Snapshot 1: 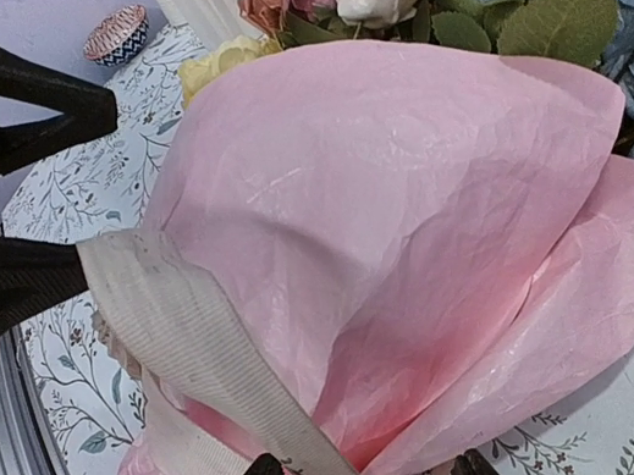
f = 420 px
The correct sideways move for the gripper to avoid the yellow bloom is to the right.
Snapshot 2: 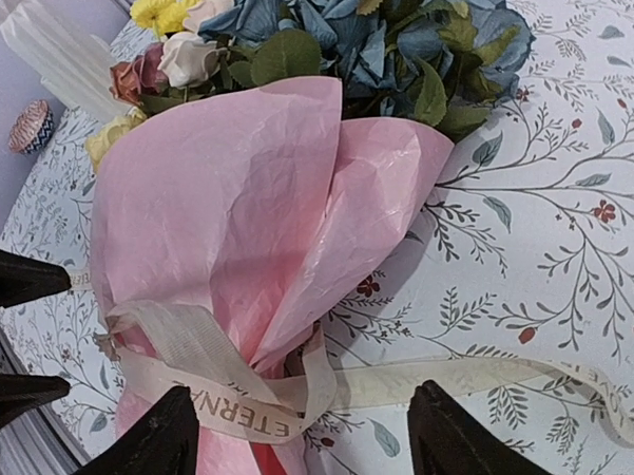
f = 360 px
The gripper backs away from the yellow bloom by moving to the right.
